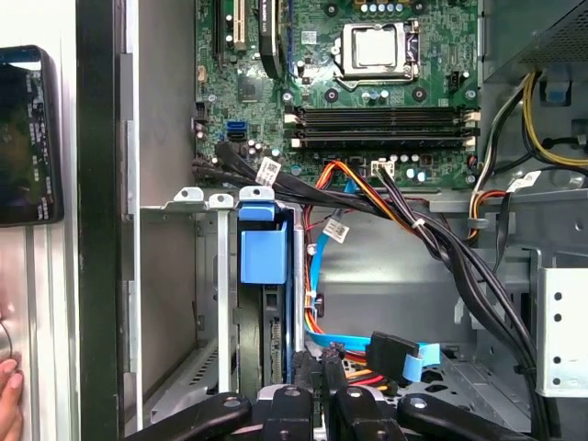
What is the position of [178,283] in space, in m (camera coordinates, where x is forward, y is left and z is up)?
(0.290, 0.092, -0.047)

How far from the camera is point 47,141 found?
33.6 centimetres

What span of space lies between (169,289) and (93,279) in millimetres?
105

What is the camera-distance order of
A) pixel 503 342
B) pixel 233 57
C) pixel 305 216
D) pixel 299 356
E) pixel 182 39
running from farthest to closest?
pixel 233 57 > pixel 182 39 > pixel 305 216 > pixel 503 342 > pixel 299 356

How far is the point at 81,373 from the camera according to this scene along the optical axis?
0.550ft

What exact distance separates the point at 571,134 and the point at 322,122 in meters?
0.218

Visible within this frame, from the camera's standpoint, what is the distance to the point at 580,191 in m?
0.183

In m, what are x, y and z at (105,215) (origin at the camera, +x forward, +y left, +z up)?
(0.166, 0.087, 0.004)

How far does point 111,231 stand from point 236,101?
0.632 ft

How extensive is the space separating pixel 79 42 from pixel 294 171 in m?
0.182

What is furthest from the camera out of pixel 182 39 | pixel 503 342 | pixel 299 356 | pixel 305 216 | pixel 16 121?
pixel 16 121

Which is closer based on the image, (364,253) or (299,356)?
(299,356)

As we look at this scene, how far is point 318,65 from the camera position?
0.315m

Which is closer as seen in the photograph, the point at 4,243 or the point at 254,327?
the point at 254,327

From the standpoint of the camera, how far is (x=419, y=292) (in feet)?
1.085

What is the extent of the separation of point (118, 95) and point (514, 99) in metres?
0.296

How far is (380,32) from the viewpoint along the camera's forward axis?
30.9cm

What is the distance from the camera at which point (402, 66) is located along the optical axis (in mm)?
308

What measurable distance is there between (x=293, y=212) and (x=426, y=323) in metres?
0.209

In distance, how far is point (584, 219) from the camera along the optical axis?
18.7 cm

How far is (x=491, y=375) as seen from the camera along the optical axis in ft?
0.931

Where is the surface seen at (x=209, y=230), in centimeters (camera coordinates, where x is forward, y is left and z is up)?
(33.8, 7.9, -0.5)

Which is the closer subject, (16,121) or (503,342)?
(503,342)
